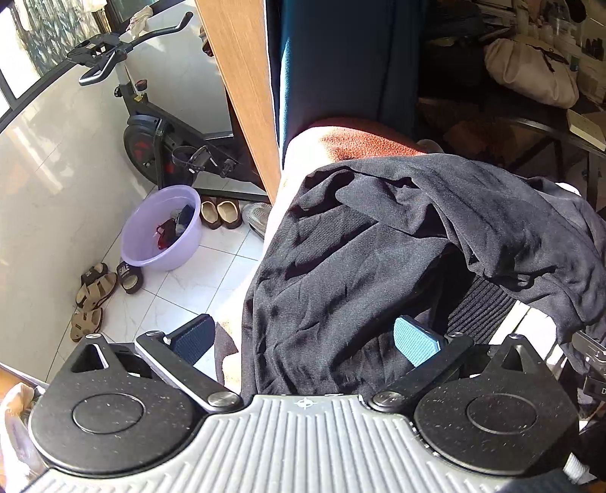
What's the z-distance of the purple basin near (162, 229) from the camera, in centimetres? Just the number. 125.1
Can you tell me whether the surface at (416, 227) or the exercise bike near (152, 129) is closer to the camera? surface at (416, 227)
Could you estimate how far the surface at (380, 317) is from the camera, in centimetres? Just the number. 22.3
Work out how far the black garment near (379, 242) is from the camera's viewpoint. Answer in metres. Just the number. 0.239
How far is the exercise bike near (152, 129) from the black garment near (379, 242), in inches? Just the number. 44.5
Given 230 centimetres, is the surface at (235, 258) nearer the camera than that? yes
